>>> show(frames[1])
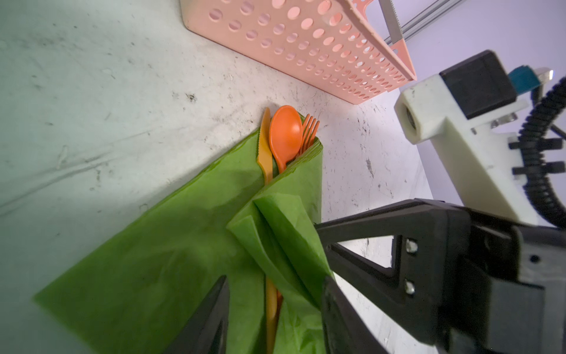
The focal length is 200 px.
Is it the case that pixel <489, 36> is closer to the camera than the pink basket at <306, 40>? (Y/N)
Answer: N
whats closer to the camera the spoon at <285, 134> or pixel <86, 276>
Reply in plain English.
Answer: Pixel <86, 276> is closer to the camera.
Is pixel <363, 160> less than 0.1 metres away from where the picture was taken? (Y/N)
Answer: N
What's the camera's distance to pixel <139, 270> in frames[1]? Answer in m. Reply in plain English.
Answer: Somewhere near 0.091 metres.
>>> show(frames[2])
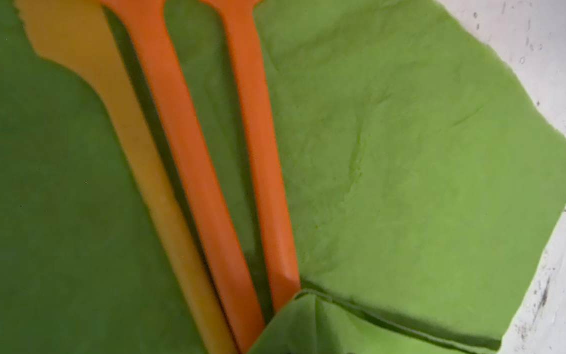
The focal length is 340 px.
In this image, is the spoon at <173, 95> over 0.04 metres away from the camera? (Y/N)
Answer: Y
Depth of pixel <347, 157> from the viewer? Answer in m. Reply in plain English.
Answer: Maybe 0.099 metres.
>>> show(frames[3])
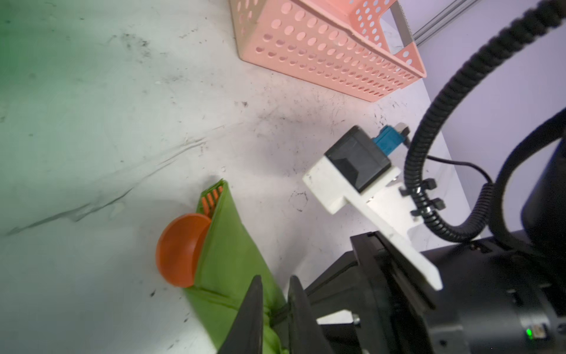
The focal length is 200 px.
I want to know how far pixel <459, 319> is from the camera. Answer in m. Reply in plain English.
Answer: I'd estimate 0.082 metres.
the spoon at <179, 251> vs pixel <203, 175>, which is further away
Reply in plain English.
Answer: Pixel <203, 175> sits farther back.
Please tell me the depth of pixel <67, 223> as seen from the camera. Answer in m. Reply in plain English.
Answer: Somewhere near 0.114 metres.
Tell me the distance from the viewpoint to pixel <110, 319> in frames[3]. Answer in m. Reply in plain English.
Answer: Depth: 0.112 metres.
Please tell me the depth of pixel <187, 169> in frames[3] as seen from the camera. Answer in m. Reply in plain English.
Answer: Around 0.157 metres.
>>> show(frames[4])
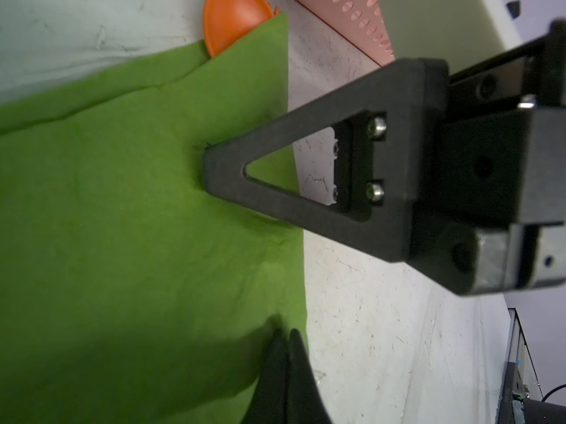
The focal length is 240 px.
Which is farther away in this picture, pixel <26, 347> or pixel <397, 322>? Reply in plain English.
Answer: Pixel <397, 322>, by depth.
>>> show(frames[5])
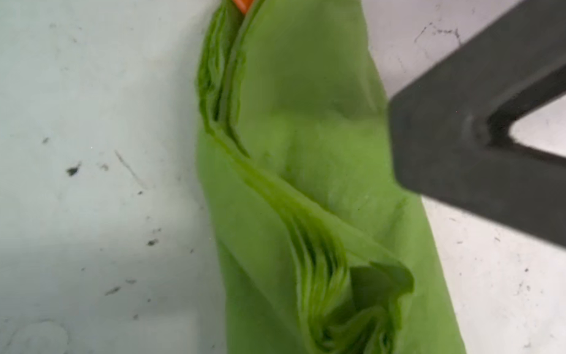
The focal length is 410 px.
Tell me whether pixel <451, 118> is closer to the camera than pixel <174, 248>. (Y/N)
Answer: Y
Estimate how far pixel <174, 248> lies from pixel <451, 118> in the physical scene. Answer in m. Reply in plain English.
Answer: The distance is about 0.092 metres.
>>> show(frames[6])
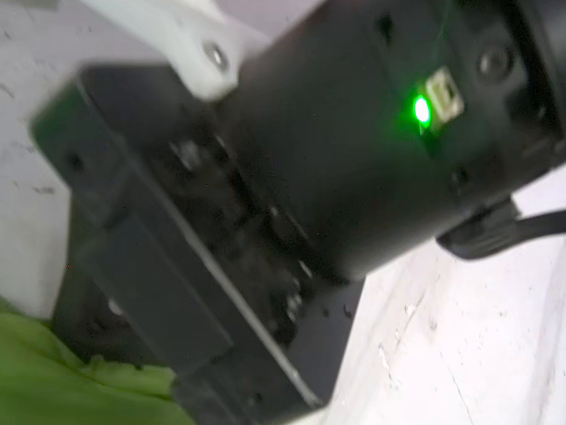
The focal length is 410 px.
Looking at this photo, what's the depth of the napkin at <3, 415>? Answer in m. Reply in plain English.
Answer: The napkin at <3, 415> sits about 0.137 metres away.
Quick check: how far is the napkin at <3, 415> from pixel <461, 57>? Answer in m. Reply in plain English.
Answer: roughly 0.155 metres
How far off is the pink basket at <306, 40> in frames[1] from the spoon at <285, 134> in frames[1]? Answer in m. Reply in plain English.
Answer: Somewhere around 0.076 metres.
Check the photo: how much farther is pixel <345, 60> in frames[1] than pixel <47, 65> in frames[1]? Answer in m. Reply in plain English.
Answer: The gap is 0.112 metres.
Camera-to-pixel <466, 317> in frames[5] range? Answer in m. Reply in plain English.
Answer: Estimated at 0.145 metres.
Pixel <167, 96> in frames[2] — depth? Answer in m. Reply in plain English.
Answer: About 0.077 metres.
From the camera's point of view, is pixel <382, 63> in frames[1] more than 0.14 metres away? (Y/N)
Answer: Y
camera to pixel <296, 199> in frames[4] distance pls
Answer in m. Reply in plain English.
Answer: I'd estimate 0.088 metres.
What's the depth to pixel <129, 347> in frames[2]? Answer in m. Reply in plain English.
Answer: About 0.085 metres.
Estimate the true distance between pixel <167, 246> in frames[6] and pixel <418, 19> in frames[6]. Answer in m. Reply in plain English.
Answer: 0.055 metres
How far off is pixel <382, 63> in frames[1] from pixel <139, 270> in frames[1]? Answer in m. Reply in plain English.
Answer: I'd say 0.266 metres.
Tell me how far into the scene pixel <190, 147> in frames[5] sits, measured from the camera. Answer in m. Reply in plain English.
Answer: It's about 0.135 metres away.
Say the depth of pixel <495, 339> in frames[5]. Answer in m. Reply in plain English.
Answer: 0.146 metres, roughly.
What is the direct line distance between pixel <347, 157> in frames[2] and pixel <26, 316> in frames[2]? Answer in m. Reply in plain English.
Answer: Around 0.083 metres, point to point.
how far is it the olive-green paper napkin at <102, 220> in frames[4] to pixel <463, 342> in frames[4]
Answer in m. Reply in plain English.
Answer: It comes to 0.353 metres.
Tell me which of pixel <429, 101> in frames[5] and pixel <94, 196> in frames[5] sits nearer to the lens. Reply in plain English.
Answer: Going with pixel <429, 101> in frames[5].
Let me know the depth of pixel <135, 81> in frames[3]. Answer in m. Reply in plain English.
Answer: Close to 0.154 metres.
